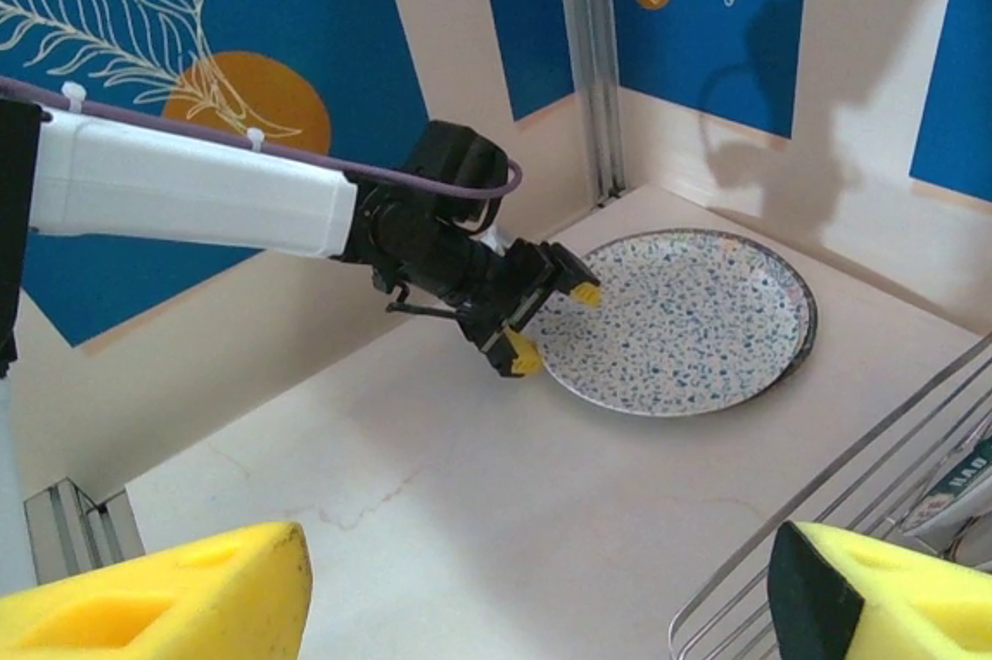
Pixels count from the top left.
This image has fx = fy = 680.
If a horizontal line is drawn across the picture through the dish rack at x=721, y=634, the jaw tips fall above it.
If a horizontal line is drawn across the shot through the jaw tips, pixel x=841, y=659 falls below it.
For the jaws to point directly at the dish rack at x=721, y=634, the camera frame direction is down.
